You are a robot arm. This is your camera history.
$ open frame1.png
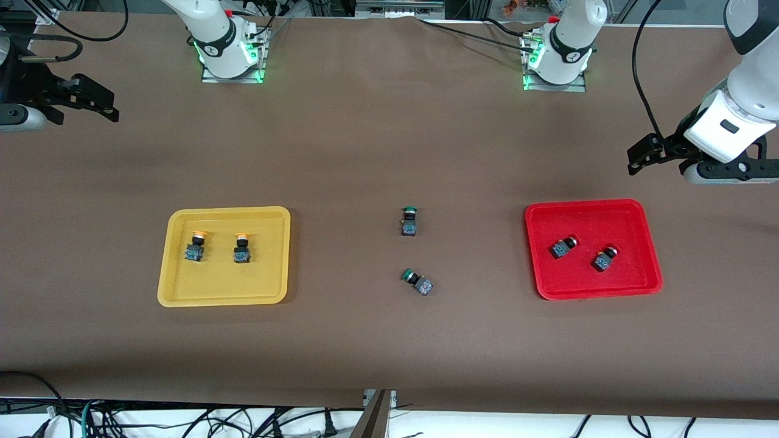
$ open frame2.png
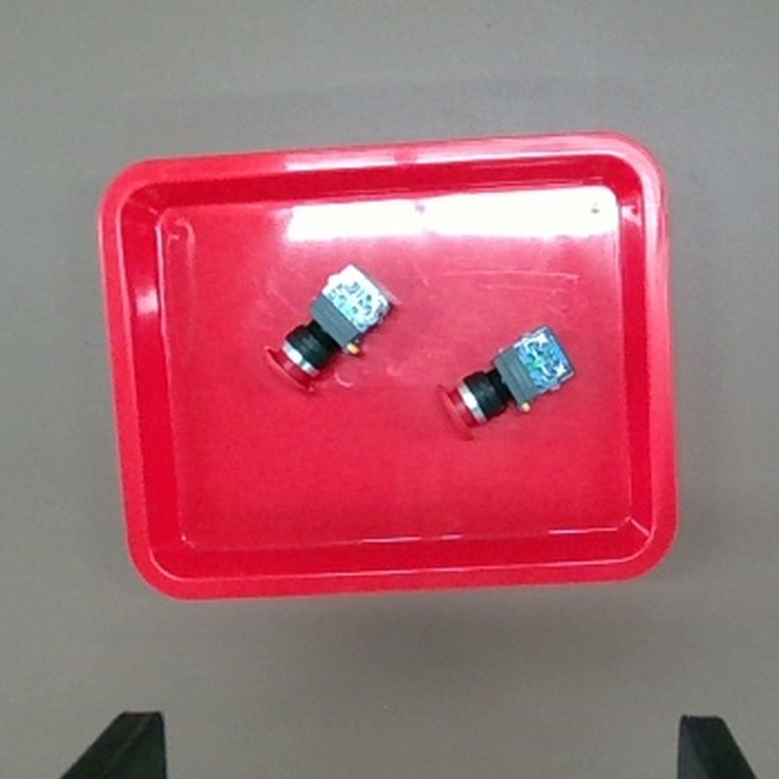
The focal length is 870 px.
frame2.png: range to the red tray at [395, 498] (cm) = 54.7
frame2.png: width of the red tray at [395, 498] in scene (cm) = 33.3
